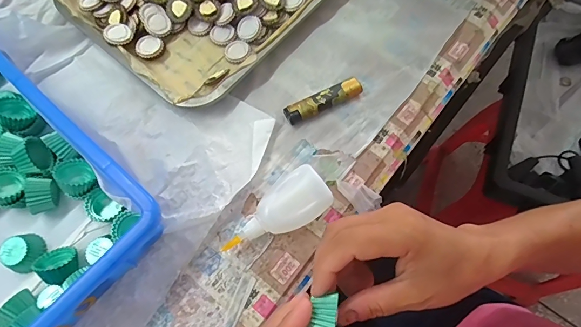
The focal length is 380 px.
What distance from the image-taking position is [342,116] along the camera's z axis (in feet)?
1.233

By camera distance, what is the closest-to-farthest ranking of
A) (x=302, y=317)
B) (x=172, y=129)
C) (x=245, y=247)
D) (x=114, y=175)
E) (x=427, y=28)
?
(x=302, y=317) < (x=114, y=175) < (x=245, y=247) < (x=172, y=129) < (x=427, y=28)

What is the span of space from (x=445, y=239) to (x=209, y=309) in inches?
7.72

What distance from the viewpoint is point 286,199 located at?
318mm

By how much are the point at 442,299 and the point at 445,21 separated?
30.4 centimetres

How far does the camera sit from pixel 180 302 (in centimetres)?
31.7

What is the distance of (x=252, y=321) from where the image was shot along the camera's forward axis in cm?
30.9

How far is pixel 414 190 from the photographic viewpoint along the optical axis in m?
1.094

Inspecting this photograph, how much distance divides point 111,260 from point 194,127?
0.149 meters

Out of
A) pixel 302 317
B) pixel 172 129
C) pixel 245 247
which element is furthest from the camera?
pixel 172 129

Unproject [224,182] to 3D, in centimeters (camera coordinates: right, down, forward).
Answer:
(-6.0, 1.8, 34.5)

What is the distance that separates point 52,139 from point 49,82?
85mm

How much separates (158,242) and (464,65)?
0.356 metres

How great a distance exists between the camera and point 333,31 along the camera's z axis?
0.413 metres

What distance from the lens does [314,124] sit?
0.370 metres

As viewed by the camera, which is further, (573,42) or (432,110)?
(573,42)

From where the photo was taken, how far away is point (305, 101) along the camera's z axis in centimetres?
37.2

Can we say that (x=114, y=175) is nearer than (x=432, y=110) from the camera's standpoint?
Yes

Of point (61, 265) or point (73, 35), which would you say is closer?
point (61, 265)

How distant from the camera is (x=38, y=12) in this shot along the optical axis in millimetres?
417

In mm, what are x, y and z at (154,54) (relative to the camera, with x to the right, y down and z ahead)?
(-144, -115, 404)

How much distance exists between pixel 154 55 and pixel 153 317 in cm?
25.9

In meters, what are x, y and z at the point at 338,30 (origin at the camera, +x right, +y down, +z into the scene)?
(0.052, -0.144, 0.413)
